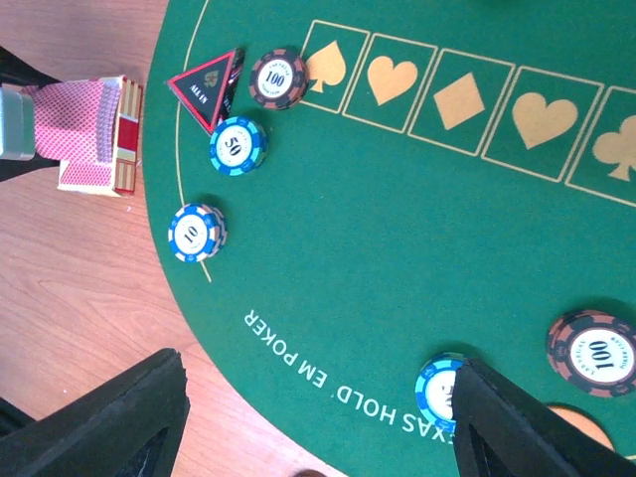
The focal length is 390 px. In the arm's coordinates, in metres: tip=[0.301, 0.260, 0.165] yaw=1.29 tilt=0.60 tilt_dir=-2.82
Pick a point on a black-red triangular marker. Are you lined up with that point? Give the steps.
Black-red triangular marker: at (204, 83)
Spot straight below the gripper: (414, 303)
Offset right in the picture ≈ -0.148 m
Offset up in the picture ≈ 0.152 m
Picture right, in the arm's axes = (cos(yaw), sin(yaw)) = (cos(1.29), sin(1.29)) = (0.277, 0.961)
Picture up, in the arm's axes = (-sin(yaw), cos(yaw)) = (-0.961, 0.277)
Move = offset right × picture right + offset up × picture up = -0.148 × (0.277, 0.961) + 0.152 × (-0.961, 0.277) = (-0.187, -0.100) m
Target = tip + move = (0.301, 0.260) + (-0.187, -0.100) = (0.114, 0.160) m
Length of the move = √((-0.187)² + (-0.100)²) = 0.212 m
Lined up (within 0.02 m)? 0.212 ≥ 0.02, so no
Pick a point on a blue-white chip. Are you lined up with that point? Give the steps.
Blue-white chip: at (437, 391)
Spot straight below the gripper: (414, 303)
Offset right in the picture ≈ 0.015 m
Offset up in the picture ≈ -0.047 m
Picture right, in the arm's axes = (cos(yaw), sin(yaw)) = (cos(1.29), sin(1.29)) = (0.277, 0.961)
Picture up, in the arm's axes = (-sin(yaw), cos(yaw)) = (-0.961, 0.277)
Move = offset right × picture right + offset up × picture up = 0.015 × (0.277, 0.961) + (-0.047) × (-0.961, 0.277) = (0.049, 0.001) m
Target = tip + move = (0.301, 0.260) + (0.049, 0.001) = (0.350, 0.261) m
Length of the move = √(0.049² + 0.001²) = 0.049 m
Lined up (within 0.02 m)? 0.049 ≥ 0.02, so no
